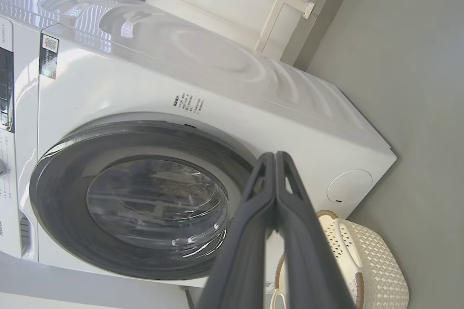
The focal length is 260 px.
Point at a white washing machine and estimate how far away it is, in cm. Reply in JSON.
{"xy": [129, 111], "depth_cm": 41.5}
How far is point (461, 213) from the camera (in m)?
0.41
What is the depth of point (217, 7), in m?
1.07
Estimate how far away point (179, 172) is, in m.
0.52
